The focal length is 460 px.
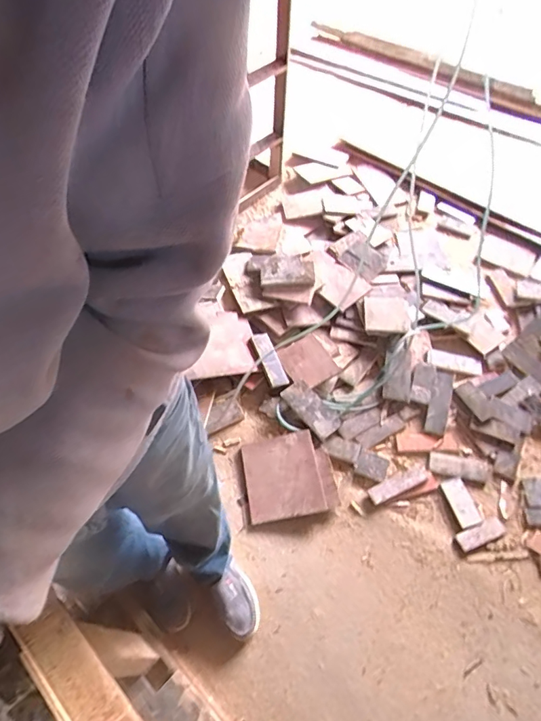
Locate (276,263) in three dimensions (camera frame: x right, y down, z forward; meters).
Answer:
(0.023, -0.344, 1.630)

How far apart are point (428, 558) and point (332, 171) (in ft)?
5.099

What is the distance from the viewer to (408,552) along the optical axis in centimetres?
122.4

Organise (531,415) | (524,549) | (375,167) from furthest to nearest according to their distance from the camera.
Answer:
(375,167) > (531,415) > (524,549)

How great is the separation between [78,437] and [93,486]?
0.036 metres

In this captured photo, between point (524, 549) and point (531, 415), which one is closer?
point (524, 549)

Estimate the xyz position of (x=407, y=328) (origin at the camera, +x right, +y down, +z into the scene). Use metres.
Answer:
(0.446, -0.105, 1.505)

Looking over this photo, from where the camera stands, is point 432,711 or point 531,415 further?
point 531,415

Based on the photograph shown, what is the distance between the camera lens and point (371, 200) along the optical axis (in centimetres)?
182.3

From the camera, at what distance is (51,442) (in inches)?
10.47

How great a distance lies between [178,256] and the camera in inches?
9.80

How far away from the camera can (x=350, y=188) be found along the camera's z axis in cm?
188.9

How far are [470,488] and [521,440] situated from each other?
22.4 cm

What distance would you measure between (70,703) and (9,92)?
0.638 meters

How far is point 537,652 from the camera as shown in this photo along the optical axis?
1.081m

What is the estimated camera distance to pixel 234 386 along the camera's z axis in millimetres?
1470

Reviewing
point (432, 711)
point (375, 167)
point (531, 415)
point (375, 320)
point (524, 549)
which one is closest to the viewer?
point (432, 711)

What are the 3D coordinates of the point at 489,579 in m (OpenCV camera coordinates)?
(0.557, 0.557, 1.171)

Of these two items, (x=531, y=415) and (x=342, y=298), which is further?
(x=342, y=298)

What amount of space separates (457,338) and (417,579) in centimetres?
75.1

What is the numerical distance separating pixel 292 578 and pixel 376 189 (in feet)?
4.673

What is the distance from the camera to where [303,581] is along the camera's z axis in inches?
46.89

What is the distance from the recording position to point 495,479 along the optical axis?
1.319 m
